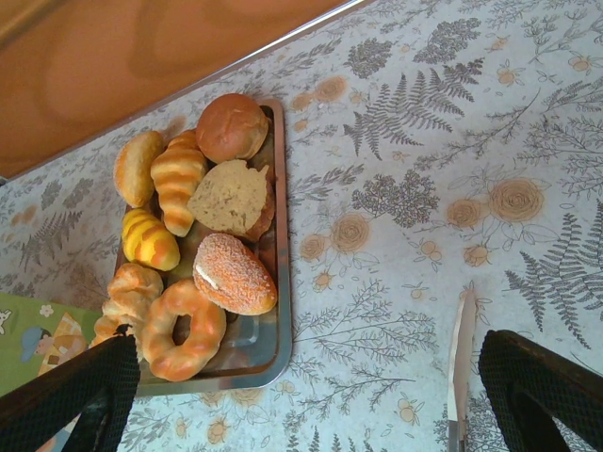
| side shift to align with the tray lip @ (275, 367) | Left: 2.7 cm |
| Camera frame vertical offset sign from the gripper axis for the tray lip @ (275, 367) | Down |
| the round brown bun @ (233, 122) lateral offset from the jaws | Left: 8.6 cm |
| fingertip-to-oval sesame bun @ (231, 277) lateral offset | Left: 7.0 cm |
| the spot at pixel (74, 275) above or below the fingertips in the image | Above |
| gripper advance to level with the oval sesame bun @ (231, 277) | 21.5 cm |
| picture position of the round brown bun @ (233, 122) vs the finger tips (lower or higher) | Higher |
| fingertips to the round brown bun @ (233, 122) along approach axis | 37.1 cm |
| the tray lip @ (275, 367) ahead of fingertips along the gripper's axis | 16.8 cm |
